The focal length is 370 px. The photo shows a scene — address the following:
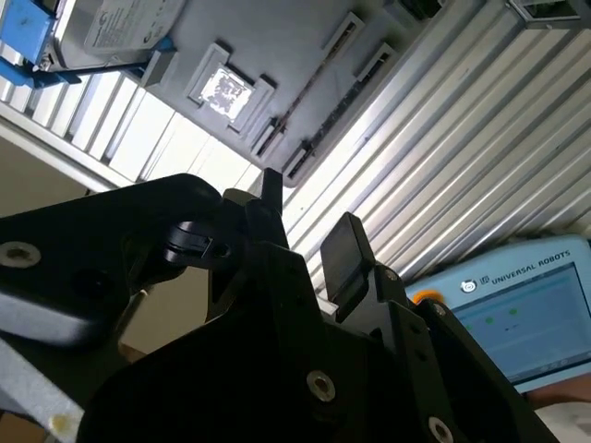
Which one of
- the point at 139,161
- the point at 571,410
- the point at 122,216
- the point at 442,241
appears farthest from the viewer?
the point at 571,410

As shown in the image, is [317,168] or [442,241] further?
[442,241]

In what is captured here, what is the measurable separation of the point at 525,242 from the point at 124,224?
1.328 ft

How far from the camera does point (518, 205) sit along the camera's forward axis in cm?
38.6

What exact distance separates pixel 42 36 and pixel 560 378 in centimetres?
61.0

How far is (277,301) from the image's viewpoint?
0.078 m

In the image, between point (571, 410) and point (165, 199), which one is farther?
point (571, 410)

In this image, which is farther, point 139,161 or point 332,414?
point 139,161

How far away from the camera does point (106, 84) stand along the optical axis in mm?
338

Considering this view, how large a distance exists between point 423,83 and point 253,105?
156mm

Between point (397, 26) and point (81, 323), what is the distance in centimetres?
32.4

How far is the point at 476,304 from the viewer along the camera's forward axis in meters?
0.409

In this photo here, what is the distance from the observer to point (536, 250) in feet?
1.225

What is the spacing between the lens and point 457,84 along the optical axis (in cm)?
33.0

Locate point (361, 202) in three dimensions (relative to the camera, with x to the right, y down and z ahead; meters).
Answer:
(0.071, -0.019, 0.388)

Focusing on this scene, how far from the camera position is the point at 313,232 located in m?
0.407

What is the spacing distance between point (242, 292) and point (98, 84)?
0.330 meters

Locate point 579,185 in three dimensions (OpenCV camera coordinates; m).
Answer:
(0.293, -0.036, 0.373)

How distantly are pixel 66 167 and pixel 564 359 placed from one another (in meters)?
0.613

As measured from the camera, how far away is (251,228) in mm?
107

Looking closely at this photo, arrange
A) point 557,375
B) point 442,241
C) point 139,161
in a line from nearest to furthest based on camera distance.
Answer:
point 139,161 → point 442,241 → point 557,375

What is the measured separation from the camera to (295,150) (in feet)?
1.151

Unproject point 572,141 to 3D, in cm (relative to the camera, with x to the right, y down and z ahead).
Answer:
(27.1, -7.7, 35.2)
